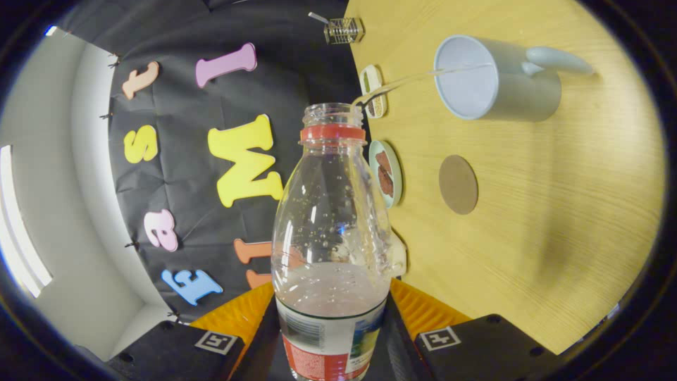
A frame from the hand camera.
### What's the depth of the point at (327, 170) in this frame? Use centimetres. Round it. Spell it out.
ten centimetres

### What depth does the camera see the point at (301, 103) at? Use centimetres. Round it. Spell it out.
seventy-nine centimetres

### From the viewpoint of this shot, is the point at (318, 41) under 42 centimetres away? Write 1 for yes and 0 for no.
0

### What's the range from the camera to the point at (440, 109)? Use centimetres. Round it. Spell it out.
thirty-three centimetres

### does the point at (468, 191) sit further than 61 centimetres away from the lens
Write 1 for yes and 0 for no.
0

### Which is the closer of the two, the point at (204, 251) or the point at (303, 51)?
the point at (303, 51)

